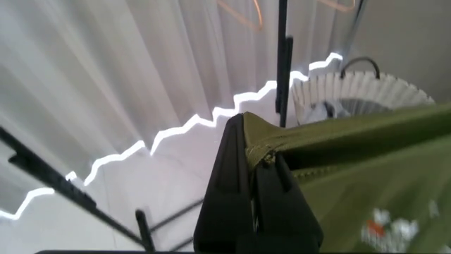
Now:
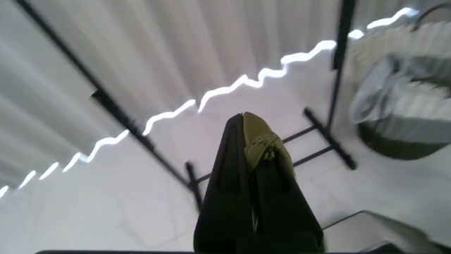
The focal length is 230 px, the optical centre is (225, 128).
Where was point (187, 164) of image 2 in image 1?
[138, 212]
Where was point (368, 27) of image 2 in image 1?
[309, 68]
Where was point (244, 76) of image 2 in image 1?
[196, 116]
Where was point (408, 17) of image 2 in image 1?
[339, 60]
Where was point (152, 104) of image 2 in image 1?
[97, 146]
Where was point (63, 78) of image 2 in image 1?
out of view
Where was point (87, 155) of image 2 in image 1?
[12, 213]
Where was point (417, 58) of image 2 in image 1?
[347, 100]
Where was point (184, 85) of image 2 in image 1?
[133, 126]
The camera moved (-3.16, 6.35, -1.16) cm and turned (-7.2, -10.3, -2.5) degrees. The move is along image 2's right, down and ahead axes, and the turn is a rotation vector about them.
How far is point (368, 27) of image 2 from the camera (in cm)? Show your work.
In image 1: (309, 68)
Lens distortion: small
Without the rotation = (309, 68) rotated by (7.2, 10.3, 2.5) degrees = (369, 34)
Disparity in y = 34 - 27 = 7 px, too small to triangulate
Depth: about 153.9 cm
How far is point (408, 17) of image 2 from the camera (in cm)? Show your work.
In image 1: (339, 60)
Lens distortion: small
Without the rotation = (339, 60) rotated by (7.2, 10.3, 2.5) degrees = (408, 23)
Disparity in y = 23 - 17 = 6 px, too small to triangulate
Depth: about 151.8 cm
